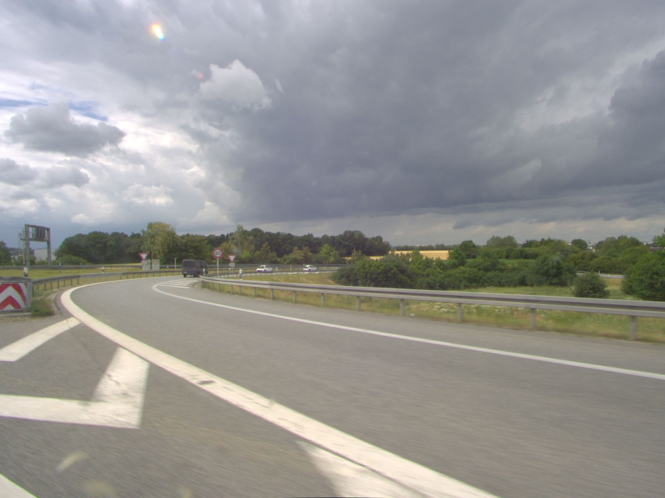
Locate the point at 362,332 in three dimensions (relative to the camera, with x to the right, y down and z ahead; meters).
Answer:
(0.68, 1.82, 9.20)

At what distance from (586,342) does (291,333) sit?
5.99m

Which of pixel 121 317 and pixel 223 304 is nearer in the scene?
pixel 121 317

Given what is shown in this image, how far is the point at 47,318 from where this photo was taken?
36.4 feet

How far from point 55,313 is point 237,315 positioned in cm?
529

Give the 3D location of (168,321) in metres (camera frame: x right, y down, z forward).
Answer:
(-4.34, 1.84, 10.72)

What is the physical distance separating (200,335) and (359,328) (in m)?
3.62

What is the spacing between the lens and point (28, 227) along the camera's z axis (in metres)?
69.1

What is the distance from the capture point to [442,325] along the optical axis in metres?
10.5

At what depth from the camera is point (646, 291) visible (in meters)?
73.4

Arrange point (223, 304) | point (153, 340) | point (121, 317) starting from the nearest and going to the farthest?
point (153, 340)
point (121, 317)
point (223, 304)

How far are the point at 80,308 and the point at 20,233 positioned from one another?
70.2 metres

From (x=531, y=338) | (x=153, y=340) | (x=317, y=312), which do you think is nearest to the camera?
(x=153, y=340)

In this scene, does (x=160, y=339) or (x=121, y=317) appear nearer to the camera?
(x=160, y=339)

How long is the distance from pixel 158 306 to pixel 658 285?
87.5 m

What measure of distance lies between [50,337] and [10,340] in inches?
24.7

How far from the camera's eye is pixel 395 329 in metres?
9.75

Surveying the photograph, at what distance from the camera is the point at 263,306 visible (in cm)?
1524

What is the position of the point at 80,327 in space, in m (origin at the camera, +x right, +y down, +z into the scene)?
(-5.82, 1.75, 9.40)

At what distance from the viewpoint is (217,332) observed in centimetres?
901

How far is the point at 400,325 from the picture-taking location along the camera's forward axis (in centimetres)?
1028

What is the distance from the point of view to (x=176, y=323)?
1032cm

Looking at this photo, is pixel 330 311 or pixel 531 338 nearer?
pixel 531 338
